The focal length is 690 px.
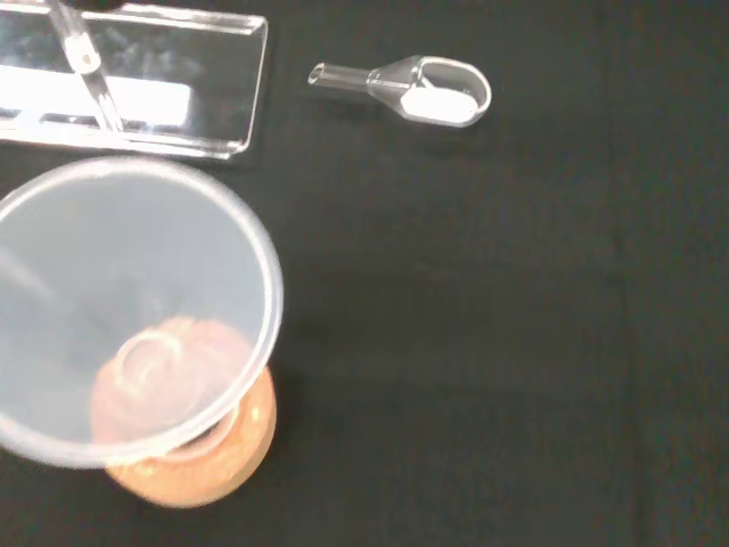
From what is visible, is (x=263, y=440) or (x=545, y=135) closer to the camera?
(x=263, y=440)

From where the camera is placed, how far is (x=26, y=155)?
39.0 centimetres

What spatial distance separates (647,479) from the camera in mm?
336

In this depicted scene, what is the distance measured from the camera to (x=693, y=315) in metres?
0.374

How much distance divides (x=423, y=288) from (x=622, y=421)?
118 millimetres

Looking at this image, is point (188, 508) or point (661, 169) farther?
point (661, 169)

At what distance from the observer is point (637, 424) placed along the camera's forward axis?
0.347 m

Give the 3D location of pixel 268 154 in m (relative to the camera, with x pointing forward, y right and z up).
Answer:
(0.399, -0.057, 0.069)

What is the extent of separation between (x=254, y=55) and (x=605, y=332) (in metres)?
0.261

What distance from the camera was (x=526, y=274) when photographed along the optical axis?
1.235ft

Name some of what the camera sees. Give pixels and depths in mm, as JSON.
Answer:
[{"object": "weighing funnel", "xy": [433, 97], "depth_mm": 418}]

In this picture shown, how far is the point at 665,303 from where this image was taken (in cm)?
37.5

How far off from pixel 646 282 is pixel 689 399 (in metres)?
0.065

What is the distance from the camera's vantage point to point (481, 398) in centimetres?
34.7

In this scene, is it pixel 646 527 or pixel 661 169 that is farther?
pixel 661 169

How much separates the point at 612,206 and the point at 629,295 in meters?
0.054

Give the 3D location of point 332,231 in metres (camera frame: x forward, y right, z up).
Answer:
(0.381, -0.020, 0.023)

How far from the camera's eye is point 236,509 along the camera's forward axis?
31.9 cm
